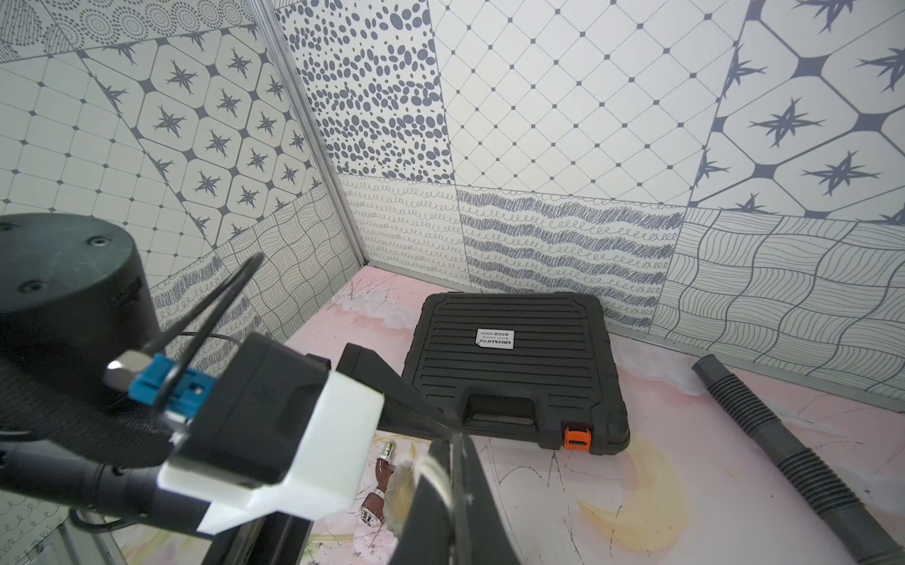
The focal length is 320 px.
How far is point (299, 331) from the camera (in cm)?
82.0
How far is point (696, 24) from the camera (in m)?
0.371
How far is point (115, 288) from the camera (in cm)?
12.1
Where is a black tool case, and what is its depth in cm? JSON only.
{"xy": [542, 387], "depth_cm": 50.7}
